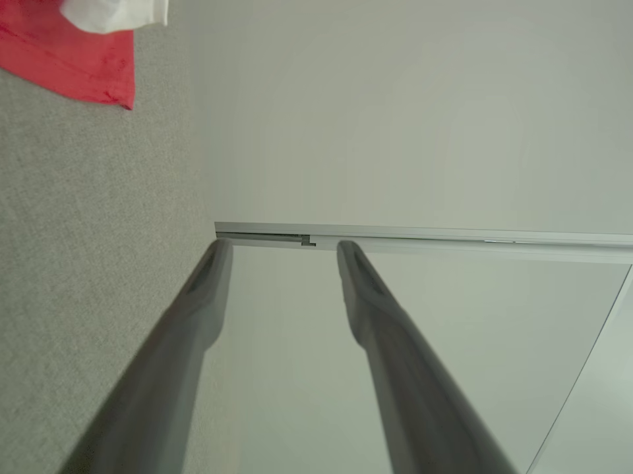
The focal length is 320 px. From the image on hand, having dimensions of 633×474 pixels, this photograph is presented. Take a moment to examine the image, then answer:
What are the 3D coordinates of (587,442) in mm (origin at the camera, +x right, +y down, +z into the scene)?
(875, 666, 1070)

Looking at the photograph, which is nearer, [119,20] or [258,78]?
[119,20]

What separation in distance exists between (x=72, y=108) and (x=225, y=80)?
519 millimetres

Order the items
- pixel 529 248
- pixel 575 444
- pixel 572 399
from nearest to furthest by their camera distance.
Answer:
pixel 529 248, pixel 572 399, pixel 575 444

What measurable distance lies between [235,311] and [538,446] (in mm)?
1085

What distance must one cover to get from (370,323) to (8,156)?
0.158m

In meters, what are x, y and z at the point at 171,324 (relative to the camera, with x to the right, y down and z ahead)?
(-0.033, 0.020, 0.071)

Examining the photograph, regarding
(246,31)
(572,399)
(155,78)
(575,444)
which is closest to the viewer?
(155,78)

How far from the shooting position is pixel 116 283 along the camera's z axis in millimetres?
200

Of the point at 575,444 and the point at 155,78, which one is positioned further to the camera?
the point at 575,444

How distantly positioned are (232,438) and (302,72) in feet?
2.221

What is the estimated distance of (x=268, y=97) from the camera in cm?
63.0

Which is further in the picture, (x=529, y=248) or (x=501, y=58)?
(x=529, y=248)

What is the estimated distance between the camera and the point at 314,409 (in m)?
1.061

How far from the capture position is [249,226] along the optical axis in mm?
769

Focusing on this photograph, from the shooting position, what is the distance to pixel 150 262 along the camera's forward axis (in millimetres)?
241

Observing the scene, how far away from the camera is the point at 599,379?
93.7cm

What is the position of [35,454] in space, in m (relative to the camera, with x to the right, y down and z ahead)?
(-0.135, 0.105, 0.143)

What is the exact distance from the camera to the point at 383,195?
72.9cm

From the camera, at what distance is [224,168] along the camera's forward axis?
2.290 feet

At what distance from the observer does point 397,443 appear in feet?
0.220

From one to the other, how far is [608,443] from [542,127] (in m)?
1.105

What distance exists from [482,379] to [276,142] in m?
0.871
